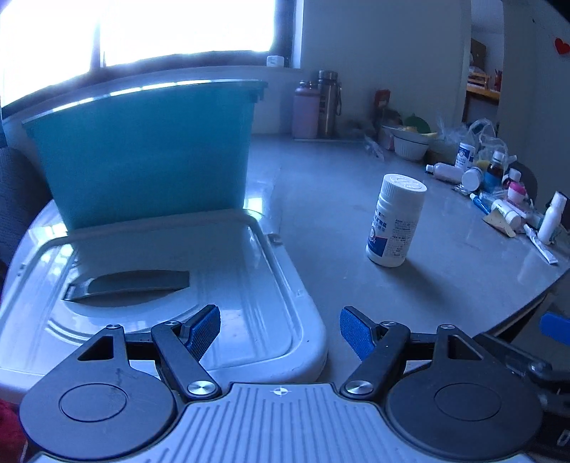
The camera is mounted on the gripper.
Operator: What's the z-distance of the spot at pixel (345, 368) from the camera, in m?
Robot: around 0.186 m
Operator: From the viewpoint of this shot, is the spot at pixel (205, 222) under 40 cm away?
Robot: yes
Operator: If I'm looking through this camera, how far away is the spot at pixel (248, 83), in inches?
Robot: around 10.2 in
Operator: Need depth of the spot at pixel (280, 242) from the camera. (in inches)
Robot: around 11.4 in
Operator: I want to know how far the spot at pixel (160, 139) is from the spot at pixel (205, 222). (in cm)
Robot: around 11.6 cm
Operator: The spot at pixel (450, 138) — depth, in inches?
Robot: around 28.0 in
